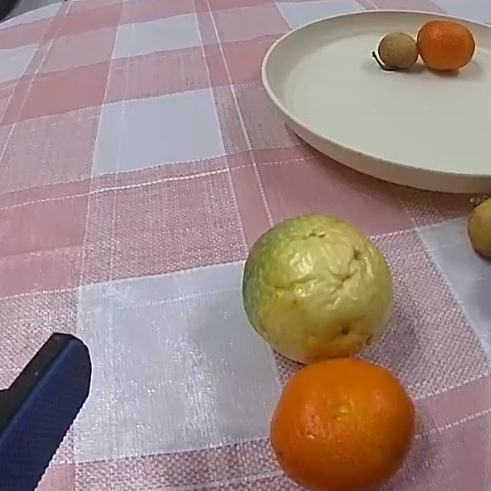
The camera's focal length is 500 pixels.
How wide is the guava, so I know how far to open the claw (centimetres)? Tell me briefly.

About 4.7 centimeters, judging by the image.

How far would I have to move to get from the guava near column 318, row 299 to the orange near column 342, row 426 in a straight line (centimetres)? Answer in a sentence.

It comes to 3.6 centimeters.

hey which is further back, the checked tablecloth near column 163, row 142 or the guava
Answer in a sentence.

The more distant is the checked tablecloth.

